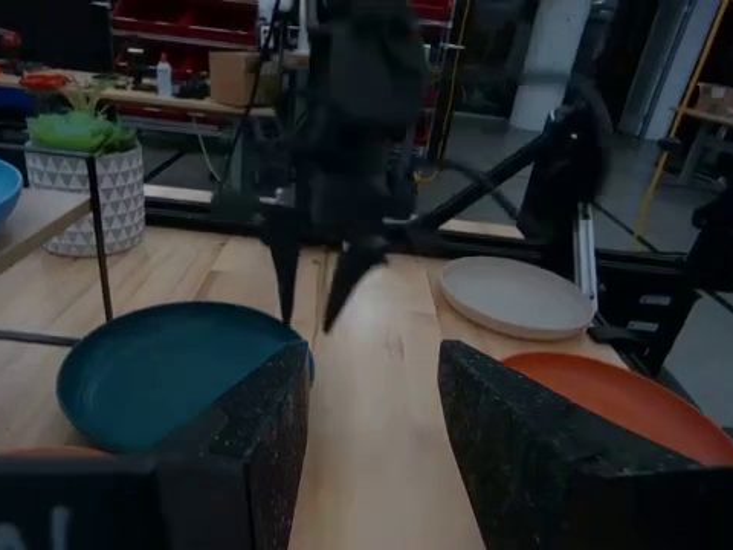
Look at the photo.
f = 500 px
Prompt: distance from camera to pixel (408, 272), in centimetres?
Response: Around 68.1 centimetres.

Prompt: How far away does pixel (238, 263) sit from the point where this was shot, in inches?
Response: 25.0 inches from the camera.

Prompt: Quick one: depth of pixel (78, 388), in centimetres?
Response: Maybe 36.7 centimetres.

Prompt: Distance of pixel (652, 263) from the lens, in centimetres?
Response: That's 76.1 centimetres.

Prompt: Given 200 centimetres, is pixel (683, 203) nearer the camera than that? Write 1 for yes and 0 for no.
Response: 0

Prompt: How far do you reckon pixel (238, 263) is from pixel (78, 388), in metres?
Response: I get 0.293 metres.

